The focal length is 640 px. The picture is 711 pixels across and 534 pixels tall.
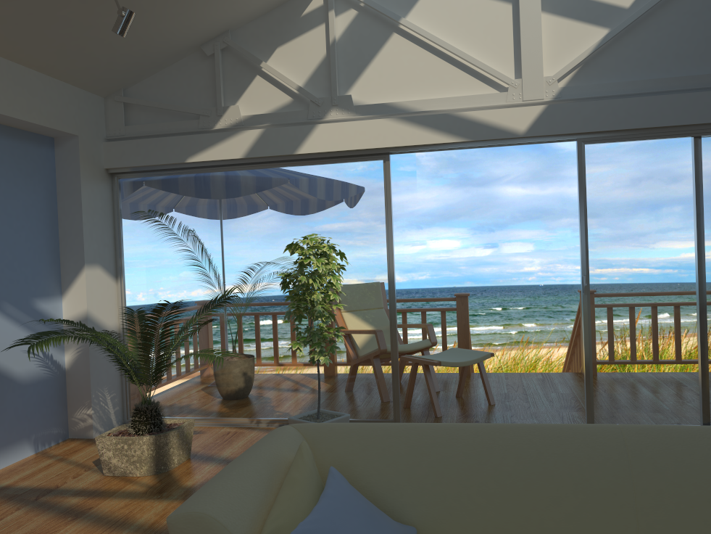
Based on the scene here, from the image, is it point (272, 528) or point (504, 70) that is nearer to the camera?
point (272, 528)

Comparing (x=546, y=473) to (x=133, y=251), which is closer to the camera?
(x=546, y=473)

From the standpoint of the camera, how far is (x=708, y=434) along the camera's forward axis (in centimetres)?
204

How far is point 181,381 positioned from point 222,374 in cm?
35

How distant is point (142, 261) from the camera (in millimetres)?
5023

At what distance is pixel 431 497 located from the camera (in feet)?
6.77

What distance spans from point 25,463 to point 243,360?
62.2 inches

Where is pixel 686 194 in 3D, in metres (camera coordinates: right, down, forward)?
(2.15, -0.47, 4.19)

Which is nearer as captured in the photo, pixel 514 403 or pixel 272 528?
pixel 272 528

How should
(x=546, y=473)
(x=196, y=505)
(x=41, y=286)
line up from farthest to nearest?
(x=41, y=286), (x=546, y=473), (x=196, y=505)

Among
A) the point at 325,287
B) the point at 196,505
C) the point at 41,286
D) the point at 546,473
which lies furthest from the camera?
the point at 41,286

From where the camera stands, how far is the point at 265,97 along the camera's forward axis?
4.77 metres

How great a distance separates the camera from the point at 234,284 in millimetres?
4877

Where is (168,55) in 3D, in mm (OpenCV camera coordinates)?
(-1382, -1562, 4742)

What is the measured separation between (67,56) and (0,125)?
623 mm

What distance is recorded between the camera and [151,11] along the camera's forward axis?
410 centimetres

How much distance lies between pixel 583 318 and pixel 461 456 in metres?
2.52

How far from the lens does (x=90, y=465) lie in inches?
160

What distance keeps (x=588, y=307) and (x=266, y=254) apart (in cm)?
232

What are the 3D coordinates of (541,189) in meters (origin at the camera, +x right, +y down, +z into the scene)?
(3.08, -1.30, 10.70)

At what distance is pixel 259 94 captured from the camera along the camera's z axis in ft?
15.7

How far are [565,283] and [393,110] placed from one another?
7.03 metres

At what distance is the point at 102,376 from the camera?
15.8ft
